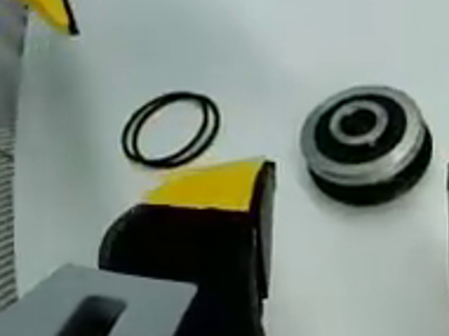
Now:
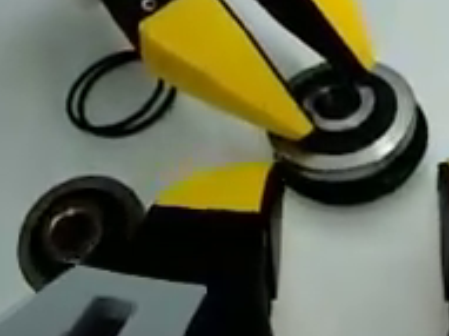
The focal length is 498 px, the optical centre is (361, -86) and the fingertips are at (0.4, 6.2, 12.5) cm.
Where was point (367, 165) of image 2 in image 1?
[377, 173]
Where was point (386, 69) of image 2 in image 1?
[394, 90]
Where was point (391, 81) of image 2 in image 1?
[399, 99]
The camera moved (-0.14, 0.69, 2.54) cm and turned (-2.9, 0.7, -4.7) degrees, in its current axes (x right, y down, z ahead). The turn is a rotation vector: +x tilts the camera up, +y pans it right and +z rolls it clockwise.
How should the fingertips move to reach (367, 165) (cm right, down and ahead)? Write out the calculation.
Same point in image 1: (377, 173)
Lens distortion: too large to triangulate
Estimated depth ≈ 11.1 cm
Right of the camera ≈ 0.1 cm
Down from the camera ≈ 6.1 cm
Offset = (right, down, depth) − fingertips = (0.1, 6.1, 11.1) − (0.4, 6.2, 12.5) = (-0.3, -0.1, -1.4) cm
Is that point where the fingertips would close? yes
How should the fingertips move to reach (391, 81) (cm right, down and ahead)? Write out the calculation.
Same point in image 1: (399, 99)
Lens distortion: too large to triangulate
Estimated depth ≈ 13.3 cm
Right of the camera = (x − centre x) × depth ÷ focal length = (391 − 361) × 13.3 ÷ 498 = 0.8 cm
Down from the camera = (y − centre y) × depth ÷ focal length = (81 − (-86)) × 13.3 ÷ 498 = 4.5 cm
Offset = (right, down, depth) − fingertips = (0.8, 4.5, 13.3) − (0.4, 6.2, 12.5) = (0.4, -1.7, 0.8) cm
Is that point where the fingertips would close? maybe
